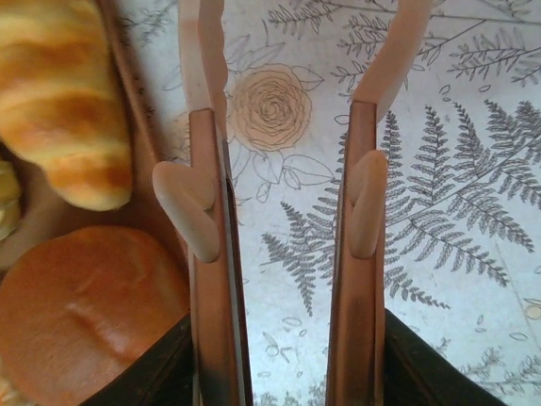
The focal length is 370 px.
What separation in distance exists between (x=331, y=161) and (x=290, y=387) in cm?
12.4

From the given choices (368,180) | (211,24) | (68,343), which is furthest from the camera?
(68,343)

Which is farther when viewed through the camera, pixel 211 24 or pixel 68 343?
pixel 68 343

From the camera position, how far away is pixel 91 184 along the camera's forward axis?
0.554 ft

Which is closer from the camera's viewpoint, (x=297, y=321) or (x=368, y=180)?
(x=368, y=180)

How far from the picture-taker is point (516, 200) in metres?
0.16

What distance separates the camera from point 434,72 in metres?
0.16

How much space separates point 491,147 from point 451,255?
5.3cm

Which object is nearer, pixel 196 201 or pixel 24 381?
pixel 196 201

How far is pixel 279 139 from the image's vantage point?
0.18m

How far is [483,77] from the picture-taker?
0.16 meters

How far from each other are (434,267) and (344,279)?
0.404 ft

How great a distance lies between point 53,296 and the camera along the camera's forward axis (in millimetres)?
155

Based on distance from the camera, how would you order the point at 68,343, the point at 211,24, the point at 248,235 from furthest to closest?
the point at 248,235 → the point at 68,343 → the point at 211,24

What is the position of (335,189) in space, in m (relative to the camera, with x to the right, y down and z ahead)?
(0.031, -0.006, 0.177)

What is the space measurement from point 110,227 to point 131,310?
0.141ft

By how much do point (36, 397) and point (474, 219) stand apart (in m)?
0.22

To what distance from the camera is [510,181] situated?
163mm

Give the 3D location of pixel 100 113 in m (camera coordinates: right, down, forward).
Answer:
(-0.075, -0.039, 0.163)

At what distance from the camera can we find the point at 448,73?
161mm

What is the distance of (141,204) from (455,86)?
161 millimetres

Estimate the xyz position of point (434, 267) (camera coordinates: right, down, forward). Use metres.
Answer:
(0.080, 0.032, 0.175)

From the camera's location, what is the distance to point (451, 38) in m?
0.16
